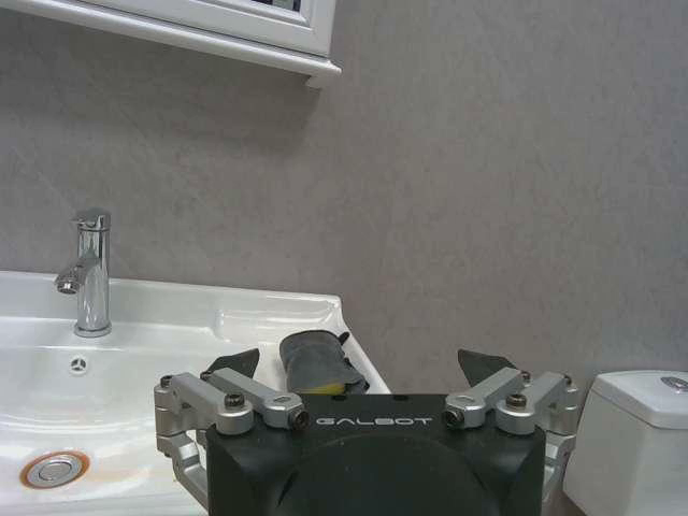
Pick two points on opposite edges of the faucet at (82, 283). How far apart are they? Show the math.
Actual size ≈ 19.4 cm
Edges: (82, 211), (83, 337)
Apparent size = √((83 − 82)² + (337 − 211)²) = 126 px
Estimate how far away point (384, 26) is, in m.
0.73
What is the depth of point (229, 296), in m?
0.74
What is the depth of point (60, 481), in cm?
52.4
